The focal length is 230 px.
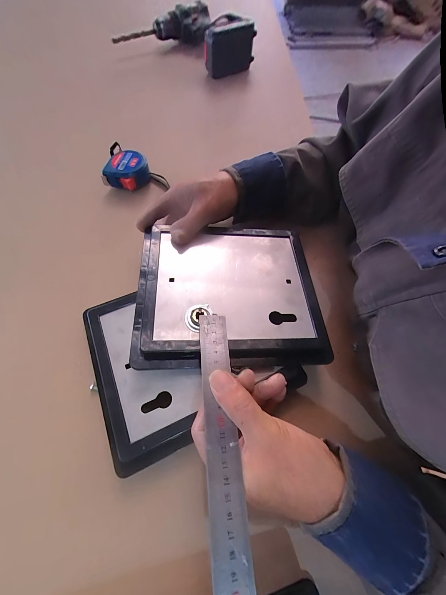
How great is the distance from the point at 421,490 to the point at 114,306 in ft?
1.194

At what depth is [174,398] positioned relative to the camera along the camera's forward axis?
23.9 cm

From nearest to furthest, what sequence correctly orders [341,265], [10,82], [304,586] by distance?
[304,586] → [341,265] → [10,82]

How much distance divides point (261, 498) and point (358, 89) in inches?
17.60

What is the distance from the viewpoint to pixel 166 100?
65.4 cm

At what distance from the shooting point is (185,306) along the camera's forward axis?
252 millimetres

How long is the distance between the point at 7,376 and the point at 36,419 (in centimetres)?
12.7

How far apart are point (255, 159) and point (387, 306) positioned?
24.2 cm

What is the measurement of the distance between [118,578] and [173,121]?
0.986 metres

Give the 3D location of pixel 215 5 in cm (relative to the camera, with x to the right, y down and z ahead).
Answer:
(-1.9, -66.0, 54.4)

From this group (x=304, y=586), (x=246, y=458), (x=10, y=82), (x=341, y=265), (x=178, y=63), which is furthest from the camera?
(x=178, y=63)

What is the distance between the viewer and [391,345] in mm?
223

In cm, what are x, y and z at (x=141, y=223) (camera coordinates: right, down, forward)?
(-10.9, -9.7, 30.8)

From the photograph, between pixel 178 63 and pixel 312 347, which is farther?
pixel 178 63

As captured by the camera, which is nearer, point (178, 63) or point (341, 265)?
point (341, 265)

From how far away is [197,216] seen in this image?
0.939 ft

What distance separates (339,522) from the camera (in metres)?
0.157

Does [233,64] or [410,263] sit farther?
[233,64]

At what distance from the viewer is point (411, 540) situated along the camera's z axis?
16.4 cm

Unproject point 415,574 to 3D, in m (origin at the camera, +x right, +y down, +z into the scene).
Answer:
(0.130, 0.189, 0.158)

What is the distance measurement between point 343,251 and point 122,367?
0.357 metres

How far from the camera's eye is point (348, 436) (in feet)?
0.869

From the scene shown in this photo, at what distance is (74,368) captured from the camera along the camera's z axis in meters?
0.623
